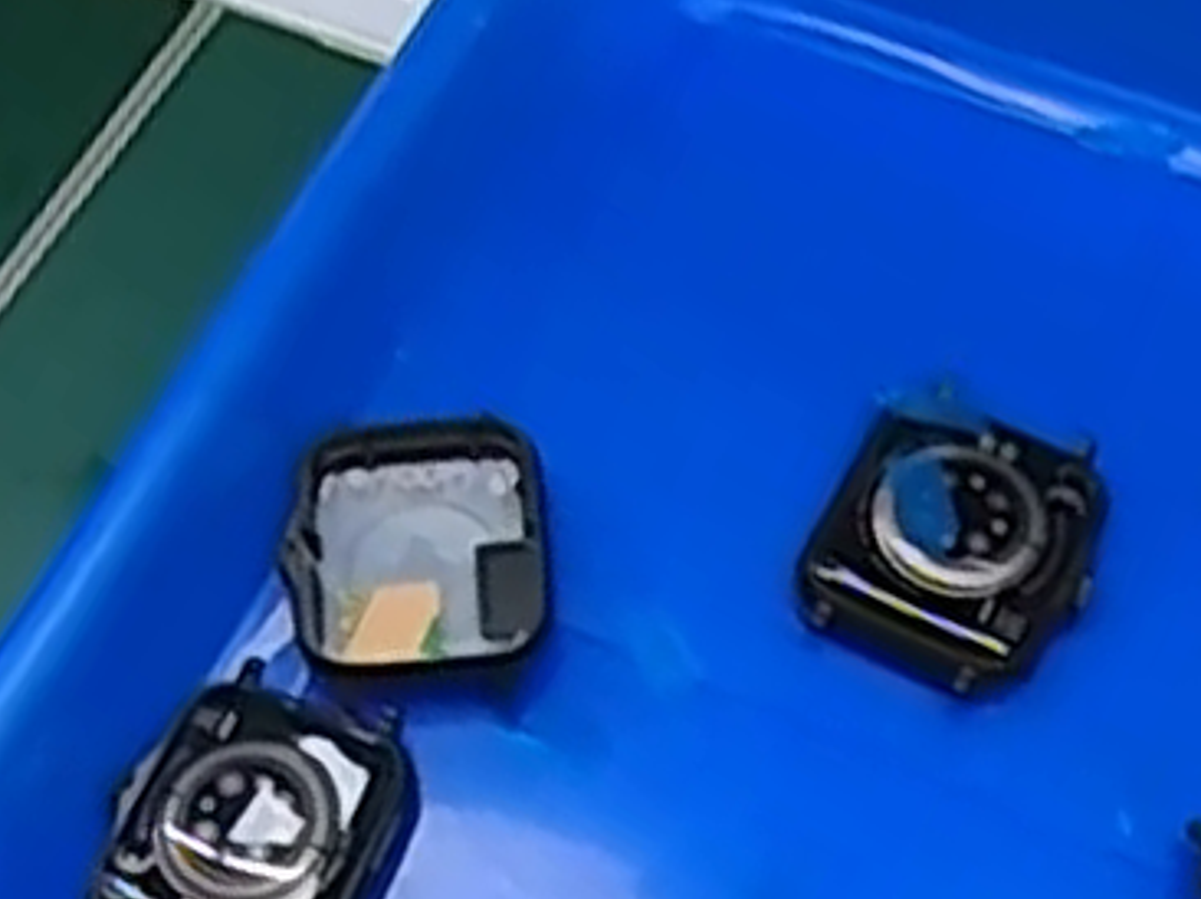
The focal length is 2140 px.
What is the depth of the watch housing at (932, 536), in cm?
31.0
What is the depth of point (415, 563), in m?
0.30
